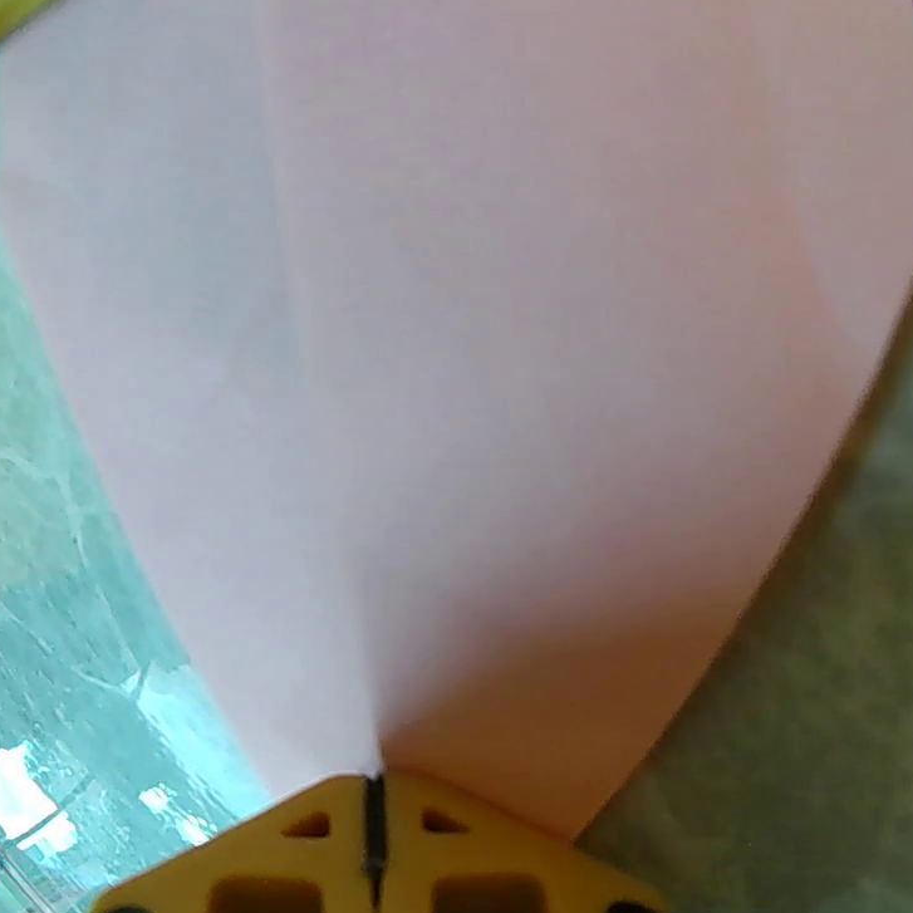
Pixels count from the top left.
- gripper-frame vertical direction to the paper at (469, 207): up
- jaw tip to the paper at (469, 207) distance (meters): 0.07
